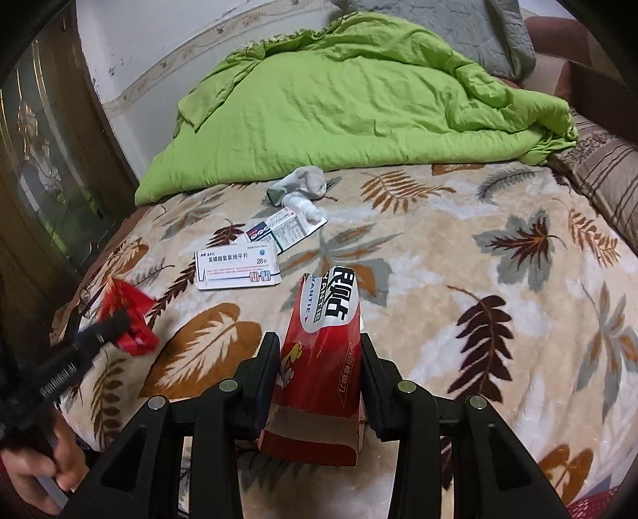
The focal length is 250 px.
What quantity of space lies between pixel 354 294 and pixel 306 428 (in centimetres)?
5.9

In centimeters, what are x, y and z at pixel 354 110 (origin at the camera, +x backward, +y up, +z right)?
(-44.8, 36.7, 8.8)

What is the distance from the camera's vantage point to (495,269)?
0.685 ft

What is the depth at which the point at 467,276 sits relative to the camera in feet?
0.705

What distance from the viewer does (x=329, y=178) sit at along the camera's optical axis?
17.45 inches

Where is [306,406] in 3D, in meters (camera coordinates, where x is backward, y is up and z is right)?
(-0.079, -0.047, -0.003)

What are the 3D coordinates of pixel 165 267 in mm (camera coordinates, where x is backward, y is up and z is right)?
(-353, 14, -248)

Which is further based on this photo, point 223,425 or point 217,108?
point 217,108

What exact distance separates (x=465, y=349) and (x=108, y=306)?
30.0 cm

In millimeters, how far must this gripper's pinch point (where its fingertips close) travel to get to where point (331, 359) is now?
44

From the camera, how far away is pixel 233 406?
0.224ft

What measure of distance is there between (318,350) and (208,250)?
0.248 metres

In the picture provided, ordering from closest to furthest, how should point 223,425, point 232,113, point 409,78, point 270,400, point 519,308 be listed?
point 223,425 → point 270,400 → point 519,308 → point 409,78 → point 232,113

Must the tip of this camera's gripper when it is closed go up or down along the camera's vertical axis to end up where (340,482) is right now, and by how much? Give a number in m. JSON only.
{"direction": "down", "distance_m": 0.106}

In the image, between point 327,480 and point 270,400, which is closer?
point 270,400

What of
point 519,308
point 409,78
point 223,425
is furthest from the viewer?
point 409,78

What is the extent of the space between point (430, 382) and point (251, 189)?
495 mm

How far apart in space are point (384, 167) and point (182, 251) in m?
0.402

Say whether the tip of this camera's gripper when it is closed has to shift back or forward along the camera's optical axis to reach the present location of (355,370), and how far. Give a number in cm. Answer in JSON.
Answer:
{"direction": "back", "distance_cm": 4.0}

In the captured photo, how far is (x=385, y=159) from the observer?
417mm

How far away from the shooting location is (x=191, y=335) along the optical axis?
24.9 cm

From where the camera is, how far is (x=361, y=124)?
448 mm

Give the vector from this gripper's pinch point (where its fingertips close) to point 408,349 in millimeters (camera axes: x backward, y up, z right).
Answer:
(-54, -24, 76)

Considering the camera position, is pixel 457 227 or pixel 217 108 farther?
pixel 217 108

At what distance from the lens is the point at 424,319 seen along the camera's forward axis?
199mm

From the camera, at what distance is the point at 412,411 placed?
6.2 cm

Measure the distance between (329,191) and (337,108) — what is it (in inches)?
9.35
